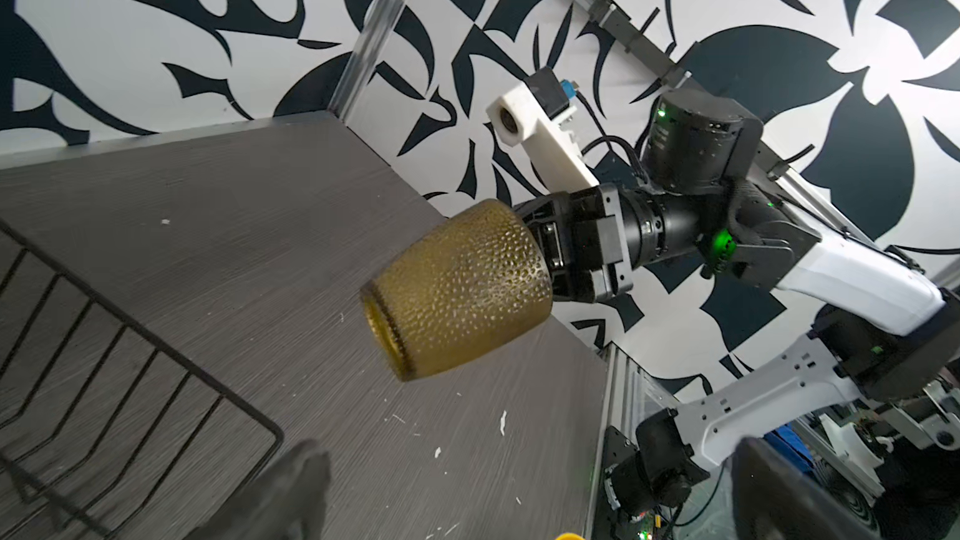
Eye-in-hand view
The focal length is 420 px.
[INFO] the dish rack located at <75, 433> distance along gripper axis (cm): 15
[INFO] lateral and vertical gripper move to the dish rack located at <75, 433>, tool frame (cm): left 33; down 18
